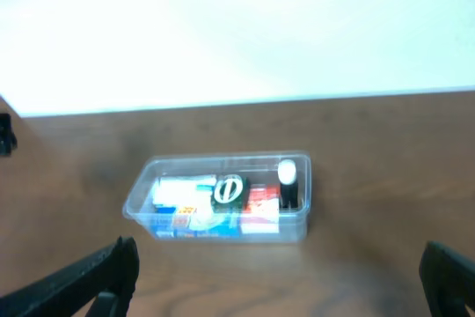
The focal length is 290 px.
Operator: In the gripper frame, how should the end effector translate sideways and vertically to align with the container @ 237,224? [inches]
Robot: It's 2.7 in left and 8.9 in down.
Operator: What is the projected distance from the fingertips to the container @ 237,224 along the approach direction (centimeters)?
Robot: Roughly 30.9 cm.
